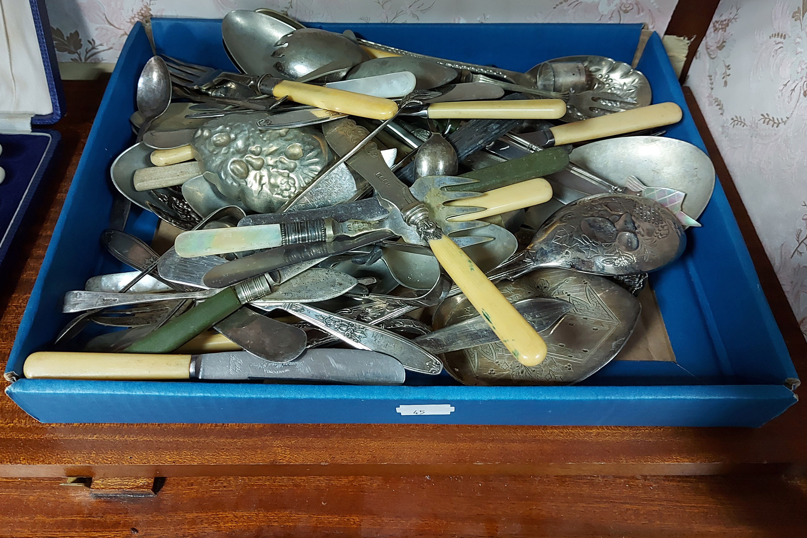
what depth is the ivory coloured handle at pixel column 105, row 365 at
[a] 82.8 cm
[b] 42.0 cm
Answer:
[b] 42.0 cm
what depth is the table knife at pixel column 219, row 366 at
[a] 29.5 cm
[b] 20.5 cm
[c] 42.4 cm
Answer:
[c] 42.4 cm
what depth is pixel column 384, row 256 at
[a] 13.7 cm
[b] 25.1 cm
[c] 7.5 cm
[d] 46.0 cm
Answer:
[d] 46.0 cm
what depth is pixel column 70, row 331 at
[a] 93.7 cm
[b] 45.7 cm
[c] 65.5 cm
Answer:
[b] 45.7 cm
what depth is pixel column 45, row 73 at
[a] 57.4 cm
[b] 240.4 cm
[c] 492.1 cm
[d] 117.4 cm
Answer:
[a] 57.4 cm
